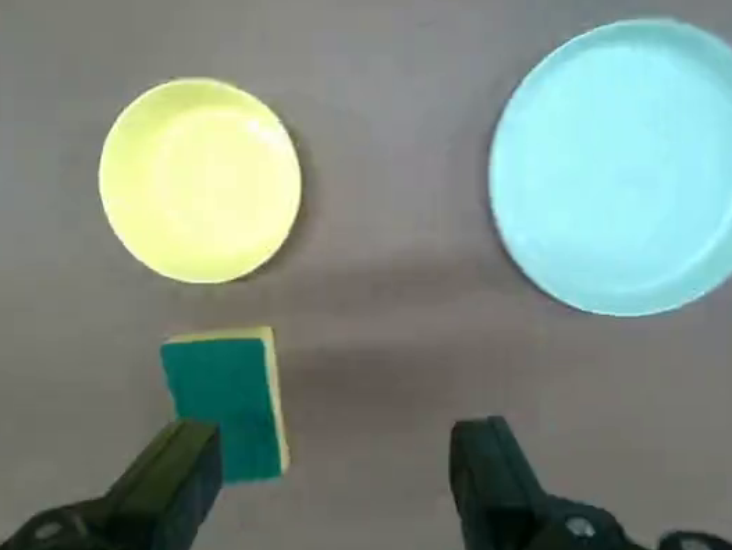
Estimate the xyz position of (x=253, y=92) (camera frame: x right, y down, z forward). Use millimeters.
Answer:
(-73, -119, 350)

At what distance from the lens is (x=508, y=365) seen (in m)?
0.38

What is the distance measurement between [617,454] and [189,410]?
301mm

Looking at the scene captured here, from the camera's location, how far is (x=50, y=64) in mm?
350

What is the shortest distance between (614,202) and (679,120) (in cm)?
6.7

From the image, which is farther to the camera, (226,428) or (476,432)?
(226,428)

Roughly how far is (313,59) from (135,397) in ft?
0.87

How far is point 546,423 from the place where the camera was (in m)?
0.38

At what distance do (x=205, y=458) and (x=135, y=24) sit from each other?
32.2 centimetres

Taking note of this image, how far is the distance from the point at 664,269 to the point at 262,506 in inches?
12.97

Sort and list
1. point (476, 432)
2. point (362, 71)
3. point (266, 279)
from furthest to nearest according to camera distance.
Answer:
1. point (266, 279)
2. point (362, 71)
3. point (476, 432)

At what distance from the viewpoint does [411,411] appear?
38.4 cm

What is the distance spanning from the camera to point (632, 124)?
34.5 centimetres

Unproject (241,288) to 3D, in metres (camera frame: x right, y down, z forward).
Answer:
(-0.085, 0.009, 0.372)

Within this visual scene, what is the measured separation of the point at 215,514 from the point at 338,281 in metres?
0.20

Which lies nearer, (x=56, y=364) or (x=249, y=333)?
(x=249, y=333)

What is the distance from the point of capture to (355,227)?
0.36 m

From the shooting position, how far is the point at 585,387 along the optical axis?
1.236ft

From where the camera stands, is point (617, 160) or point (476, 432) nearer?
point (476, 432)

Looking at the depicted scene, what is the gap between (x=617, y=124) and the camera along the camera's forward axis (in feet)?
1.13

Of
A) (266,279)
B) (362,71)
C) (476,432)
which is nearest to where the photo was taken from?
(476,432)

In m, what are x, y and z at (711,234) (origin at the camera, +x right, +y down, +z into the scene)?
(0.231, -0.027, 0.353)

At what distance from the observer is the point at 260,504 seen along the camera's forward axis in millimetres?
399
